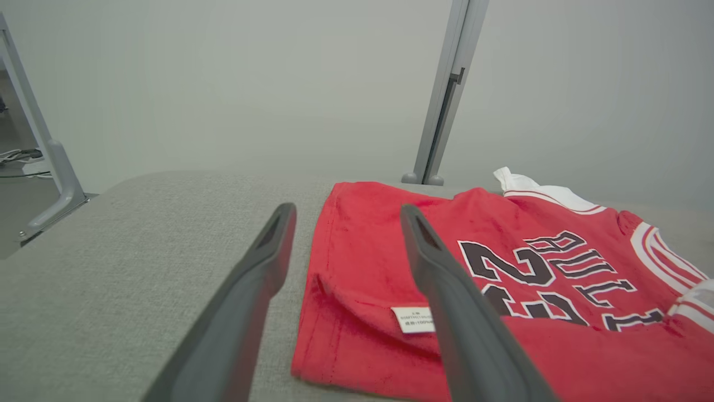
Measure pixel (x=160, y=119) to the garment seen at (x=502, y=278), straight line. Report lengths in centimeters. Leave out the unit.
82
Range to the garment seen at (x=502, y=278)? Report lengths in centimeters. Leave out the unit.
24
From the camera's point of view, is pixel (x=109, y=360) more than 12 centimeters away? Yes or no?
Yes.
